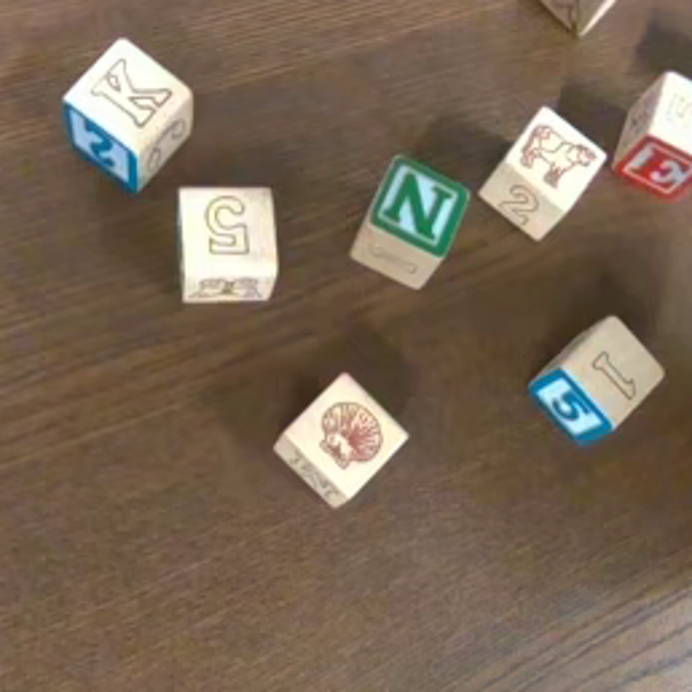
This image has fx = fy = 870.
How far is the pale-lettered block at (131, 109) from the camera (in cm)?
29.5
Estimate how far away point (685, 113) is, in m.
0.335
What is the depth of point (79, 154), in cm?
30.7
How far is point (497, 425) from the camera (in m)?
0.328
